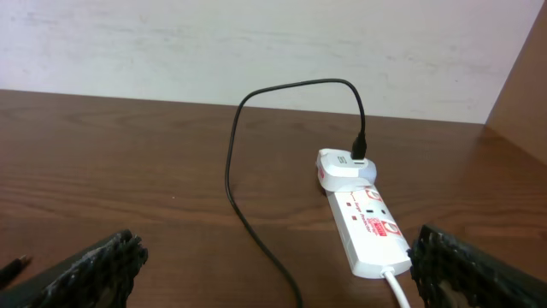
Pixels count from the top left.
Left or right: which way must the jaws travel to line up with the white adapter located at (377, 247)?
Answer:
right
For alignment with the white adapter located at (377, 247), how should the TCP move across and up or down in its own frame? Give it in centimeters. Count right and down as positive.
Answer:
10.5, 12.9
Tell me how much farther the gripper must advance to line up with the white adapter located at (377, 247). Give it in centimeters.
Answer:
14.0
